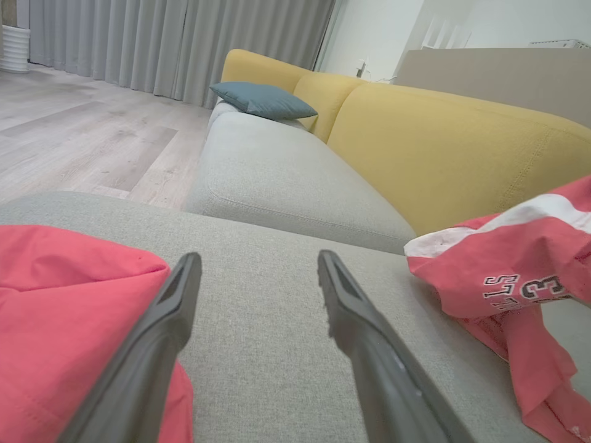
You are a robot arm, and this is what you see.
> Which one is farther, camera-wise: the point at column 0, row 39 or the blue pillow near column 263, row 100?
the point at column 0, row 39
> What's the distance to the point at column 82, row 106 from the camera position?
197.6 centimeters
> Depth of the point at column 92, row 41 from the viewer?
286.8 centimeters
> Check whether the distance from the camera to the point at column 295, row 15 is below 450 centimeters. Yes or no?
yes
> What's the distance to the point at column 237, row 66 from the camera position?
254.7 centimeters
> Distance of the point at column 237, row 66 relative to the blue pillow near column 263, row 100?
119.7 centimeters
